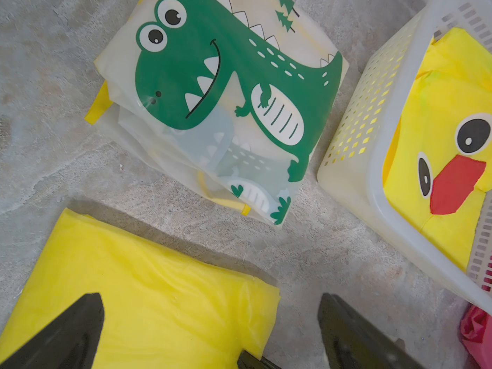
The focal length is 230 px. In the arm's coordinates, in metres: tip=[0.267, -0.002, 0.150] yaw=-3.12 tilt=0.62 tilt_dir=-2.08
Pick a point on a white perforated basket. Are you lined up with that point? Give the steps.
White perforated basket: pixel (365, 105)
Where the gripper would land if it went straight down: (164, 229)
Gap right in the image ≈ 0.206 m
Gap up in the image ≈ 0.120 m
Image right, in the arm's axes = (cos(yaw), sin(yaw)) = (cos(-3.12), sin(-3.12)) = (-1.000, -0.022)
Image up, in the arm's axes = (-sin(yaw), cos(yaw)) = (0.022, -1.000)
Move = gap right × image right + gap up × image up = 0.206 × (-1.000, -0.022) + 0.120 × (0.022, -1.000) = (-0.203, -0.125) m
Goal = tip + move = (0.267, -0.002) + (-0.203, -0.125) = (0.064, -0.127) m
Length of the move = √((-0.203)² + (-0.125)²) = 0.238 m
Lined up (within 0.02 m)? 0.238 ≥ 0.02, so no
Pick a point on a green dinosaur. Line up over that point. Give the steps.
Green dinosaur: pixel (212, 87)
Where the gripper would land if it went straight down: (164, 229)
Gap right in the image ≈ 0.035 m
Gap up in the image ≈ 0.121 m
Image right, in the arm's axes = (cos(yaw), sin(yaw)) = (cos(-3.12), sin(-3.12)) = (-1.000, -0.022)
Image up, in the arm's axes = (-sin(yaw), cos(yaw)) = (0.022, -1.000)
Move = gap right × image right + gap up × image up = 0.035 × (-1.000, -0.022) + 0.121 × (0.022, -1.000) = (-0.032, -0.122) m
Goal = tip + move = (0.267, -0.002) + (-0.032, -0.122) = (0.235, -0.124) m
Length of the move = √((-0.032)² + (-0.122)²) = 0.126 m
Lined up already (within 0.02 m)? 0.126 ≥ 0.02, so no
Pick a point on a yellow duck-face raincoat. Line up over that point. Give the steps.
Yellow duck-face raincoat: pixel (452, 167)
Where the gripper would land if it went straight down: (164, 229)
Gap right in the image ≈ 0.375 m
Gap up in the image ≈ 0.059 m
Image right, in the arm's axes = (cos(yaw), sin(yaw)) = (cos(-3.12), sin(-3.12)) = (-1.000, -0.022)
Image up, in the arm's axes = (-sin(yaw), cos(yaw)) = (0.022, -1.000)
Move = gap right × image right + gap up × image up = 0.375 × (-1.000, -0.022) + 0.059 × (0.022, -1.000) = (-0.374, -0.067) m
Goal = tip + move = (0.267, -0.002) + (-0.374, -0.067) = (-0.107, -0.069) m
Length of the move = √((-0.374)² + (-0.067)²) = 0.380 m
Lined up already (within 0.02 m)? 0.380 ≥ 0.02, so no
